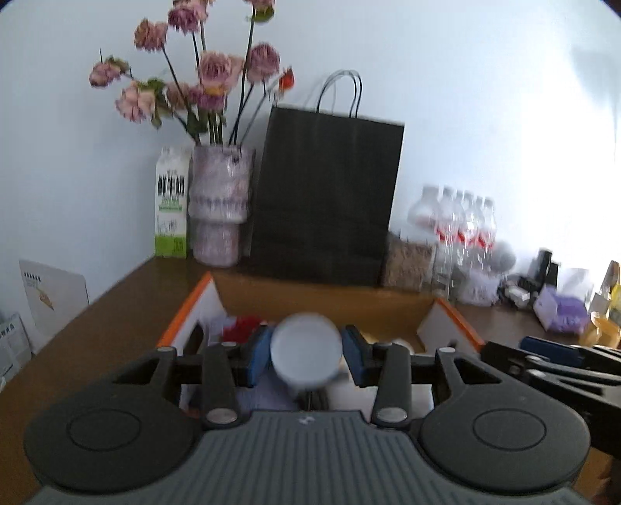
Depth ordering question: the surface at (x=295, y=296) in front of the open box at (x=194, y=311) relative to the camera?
no
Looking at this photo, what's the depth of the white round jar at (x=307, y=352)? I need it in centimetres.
I'd estimate 13.4 cm.
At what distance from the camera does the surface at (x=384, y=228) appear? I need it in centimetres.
Maybe 54.0 cm.
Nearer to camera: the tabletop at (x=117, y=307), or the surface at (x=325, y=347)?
The surface at (x=325, y=347), it seems.
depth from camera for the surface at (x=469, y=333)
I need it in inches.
Roughly 12.1 in from the viewpoint.
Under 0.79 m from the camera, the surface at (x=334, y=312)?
yes
